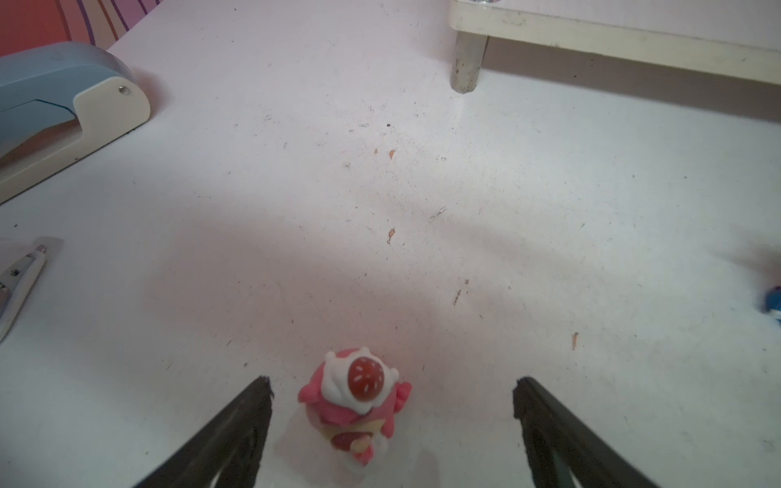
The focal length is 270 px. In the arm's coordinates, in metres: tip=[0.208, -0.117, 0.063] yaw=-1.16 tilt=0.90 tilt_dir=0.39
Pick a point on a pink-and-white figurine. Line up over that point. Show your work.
Pink-and-white figurine: pixel (354, 395)
Where the gripper would land: (391, 392)
Offset right in the picture ≈ -0.013 m
Offset up in the picture ≈ -0.001 m
Picture right, in the arm's axes = (cos(yaw), sin(yaw)) = (cos(-1.16), sin(-1.16)) = (0.399, -0.917)
Picture up, in the arm's axes = (-sin(yaw), cos(yaw)) = (0.917, 0.399)
Move = offset right × picture right + offset up × picture up = -0.013 × (0.399, -0.917) + (-0.001) × (0.917, 0.399) = (-0.006, 0.012) m
Target = tip + move = (0.208, -0.117) + (-0.006, 0.012) = (0.202, -0.105) m
Length of the move = √((-0.006)² + 0.012²) = 0.013 m
Lined up to begin with (within 0.02 m)? 0.013 < 0.02, so yes
